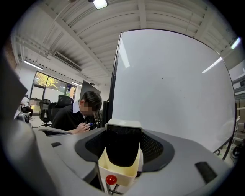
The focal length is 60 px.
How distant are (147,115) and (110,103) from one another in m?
0.145

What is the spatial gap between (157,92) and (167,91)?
4.1cm

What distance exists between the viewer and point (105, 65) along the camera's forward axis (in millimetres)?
3067

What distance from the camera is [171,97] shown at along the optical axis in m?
0.174

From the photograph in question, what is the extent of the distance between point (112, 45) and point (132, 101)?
105.06 inches

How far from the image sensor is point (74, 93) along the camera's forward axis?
421.6 centimetres

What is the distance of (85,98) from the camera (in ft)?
1.584

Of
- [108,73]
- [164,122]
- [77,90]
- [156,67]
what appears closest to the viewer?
[164,122]

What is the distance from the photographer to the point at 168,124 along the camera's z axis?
0.160 meters

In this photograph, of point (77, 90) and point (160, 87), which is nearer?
point (160, 87)

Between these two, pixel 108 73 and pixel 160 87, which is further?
pixel 108 73

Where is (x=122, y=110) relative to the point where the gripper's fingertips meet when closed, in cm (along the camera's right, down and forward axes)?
(0.6, -0.4, 10.6)

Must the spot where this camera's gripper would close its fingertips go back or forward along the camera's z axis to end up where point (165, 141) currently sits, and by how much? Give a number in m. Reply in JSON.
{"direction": "back", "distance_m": 0.059}

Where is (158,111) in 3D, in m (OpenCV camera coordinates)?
(0.121, 0.047, 0.180)

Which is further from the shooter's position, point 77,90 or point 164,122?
point 77,90

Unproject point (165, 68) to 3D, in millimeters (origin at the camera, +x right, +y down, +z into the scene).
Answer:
(182, -123, 197)

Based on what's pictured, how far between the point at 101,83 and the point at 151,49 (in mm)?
4756

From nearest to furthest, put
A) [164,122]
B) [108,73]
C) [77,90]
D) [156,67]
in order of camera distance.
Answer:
[164,122] < [156,67] < [108,73] < [77,90]

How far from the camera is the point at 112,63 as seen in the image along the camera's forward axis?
2.928m

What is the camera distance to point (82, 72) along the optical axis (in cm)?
330.4

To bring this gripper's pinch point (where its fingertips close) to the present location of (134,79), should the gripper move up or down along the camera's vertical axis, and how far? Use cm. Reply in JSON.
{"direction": "up", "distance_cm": 12.5}

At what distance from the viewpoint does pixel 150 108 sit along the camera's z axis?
0.188 meters

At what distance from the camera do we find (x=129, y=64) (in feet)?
0.803

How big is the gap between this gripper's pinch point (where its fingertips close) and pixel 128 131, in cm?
3.0

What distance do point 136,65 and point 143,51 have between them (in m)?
0.100

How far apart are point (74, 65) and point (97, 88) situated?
242.5 centimetres

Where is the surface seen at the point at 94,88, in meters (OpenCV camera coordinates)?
(-1.039, -0.329, 1.967)
